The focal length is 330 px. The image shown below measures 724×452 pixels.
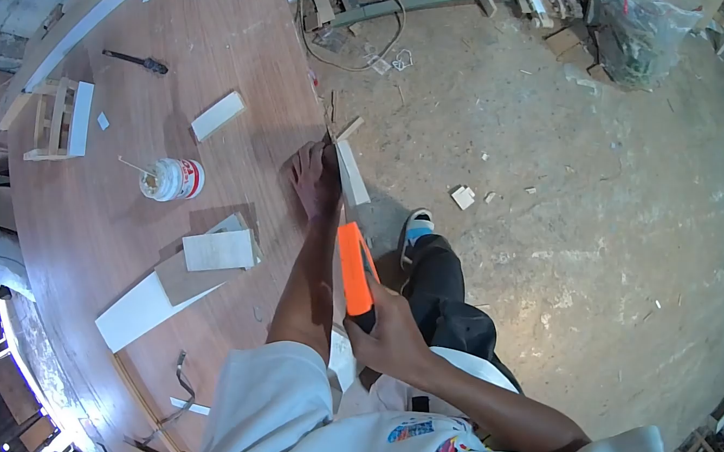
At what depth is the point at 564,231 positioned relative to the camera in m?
1.297

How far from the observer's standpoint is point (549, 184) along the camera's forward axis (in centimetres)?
128.4

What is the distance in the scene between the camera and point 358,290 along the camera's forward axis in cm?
32.6

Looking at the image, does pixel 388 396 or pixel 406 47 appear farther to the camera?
pixel 406 47

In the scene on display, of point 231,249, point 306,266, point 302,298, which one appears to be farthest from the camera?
point 231,249

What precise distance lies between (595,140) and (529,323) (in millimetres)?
925

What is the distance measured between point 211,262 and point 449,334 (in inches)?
17.62

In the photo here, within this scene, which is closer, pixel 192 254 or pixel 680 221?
pixel 192 254

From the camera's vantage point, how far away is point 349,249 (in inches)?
14.29

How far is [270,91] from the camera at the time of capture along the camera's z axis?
0.596 meters

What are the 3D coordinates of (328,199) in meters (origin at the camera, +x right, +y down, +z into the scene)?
(-0.055, -0.044, 0.549)

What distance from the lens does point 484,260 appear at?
1.344m

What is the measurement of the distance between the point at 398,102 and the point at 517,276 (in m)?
0.909

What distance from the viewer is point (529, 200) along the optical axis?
4.262 feet

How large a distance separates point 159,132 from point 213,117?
0.157m

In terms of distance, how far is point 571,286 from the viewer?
1.343 meters

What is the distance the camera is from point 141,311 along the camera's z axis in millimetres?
655

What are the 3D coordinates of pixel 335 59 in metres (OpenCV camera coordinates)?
(-0.121, -0.726, 1.322)

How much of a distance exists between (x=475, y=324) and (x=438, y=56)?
1.175 meters

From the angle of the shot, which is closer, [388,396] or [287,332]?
[287,332]

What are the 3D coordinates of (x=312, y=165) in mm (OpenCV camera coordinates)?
(-83, -101, 544)

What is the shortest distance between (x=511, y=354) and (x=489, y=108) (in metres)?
1.130

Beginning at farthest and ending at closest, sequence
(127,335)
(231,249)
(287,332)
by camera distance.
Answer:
(127,335) → (231,249) → (287,332)
